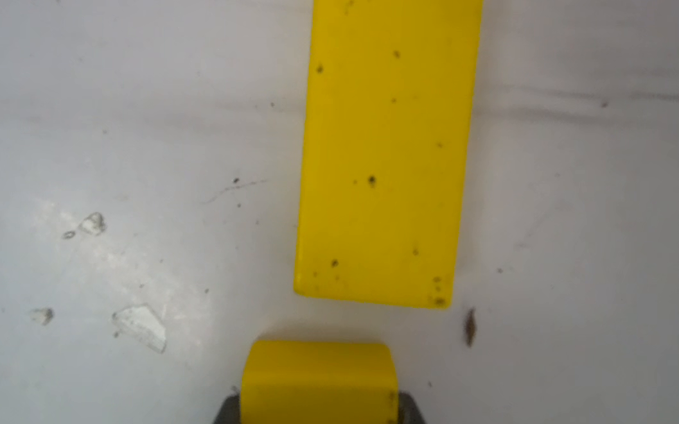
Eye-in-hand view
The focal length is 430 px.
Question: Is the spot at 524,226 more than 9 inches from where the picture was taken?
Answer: no

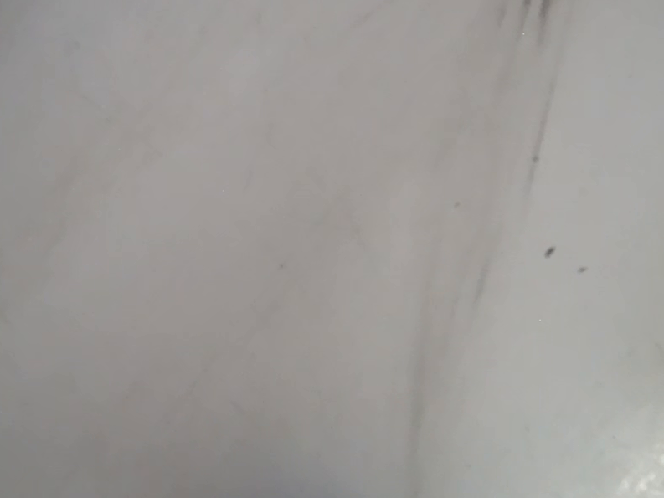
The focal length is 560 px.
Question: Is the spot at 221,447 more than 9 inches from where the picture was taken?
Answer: no

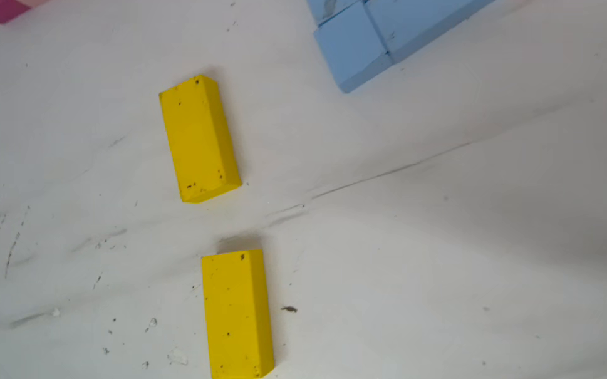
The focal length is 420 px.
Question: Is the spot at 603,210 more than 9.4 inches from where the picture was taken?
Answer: no

